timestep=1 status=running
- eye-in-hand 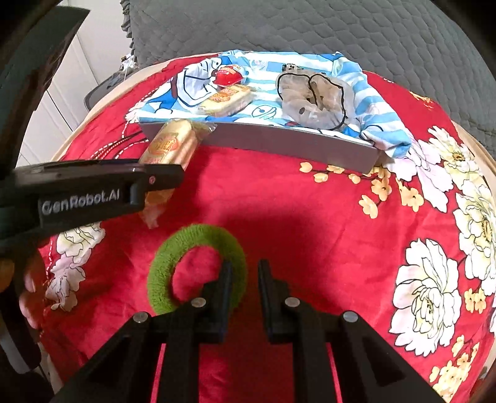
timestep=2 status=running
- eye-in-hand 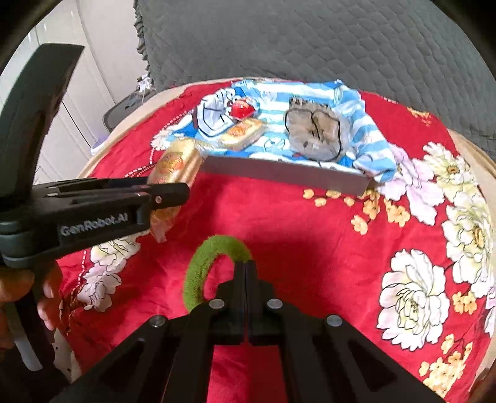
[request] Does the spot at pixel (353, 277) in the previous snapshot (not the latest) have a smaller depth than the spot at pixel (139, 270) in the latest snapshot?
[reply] yes
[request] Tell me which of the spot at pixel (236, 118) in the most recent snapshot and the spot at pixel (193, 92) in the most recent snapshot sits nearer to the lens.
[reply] the spot at pixel (236, 118) in the most recent snapshot
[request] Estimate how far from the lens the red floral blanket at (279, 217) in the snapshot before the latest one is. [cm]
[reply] about 15.9 centimetres
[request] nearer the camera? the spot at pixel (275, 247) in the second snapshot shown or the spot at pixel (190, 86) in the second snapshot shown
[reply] the spot at pixel (275, 247) in the second snapshot shown
